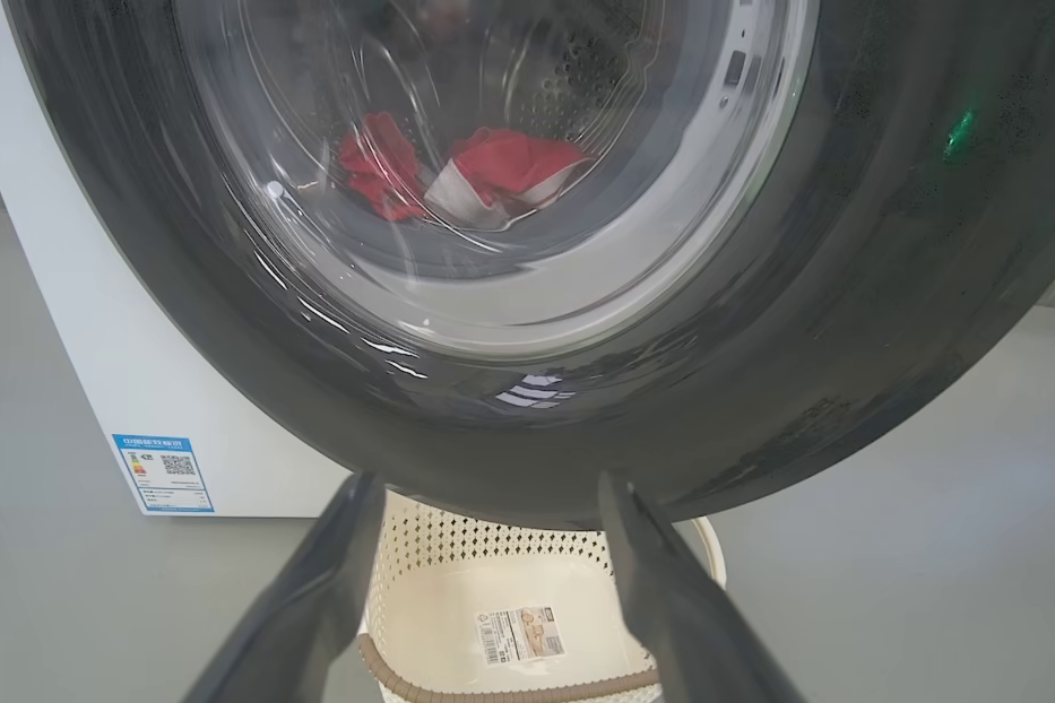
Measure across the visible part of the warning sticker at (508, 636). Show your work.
Real size ≈ 7.5 cm
Edges: (480, 641), (558, 629)
Apparent size = √((558 - 480)² + (641 - 629)²) = 79 px
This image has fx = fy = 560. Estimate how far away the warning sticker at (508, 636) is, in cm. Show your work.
Depth = focal length · real size / apparent size = 560 · 7.5 / 79 = 53.2 cm
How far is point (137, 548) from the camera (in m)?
0.555
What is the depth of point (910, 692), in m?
0.511
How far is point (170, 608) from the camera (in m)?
0.513
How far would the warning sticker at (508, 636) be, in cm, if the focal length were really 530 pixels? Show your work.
Depth = focal length · real size / apparent size = 530 · 7.5 / 79 = 50.3 cm
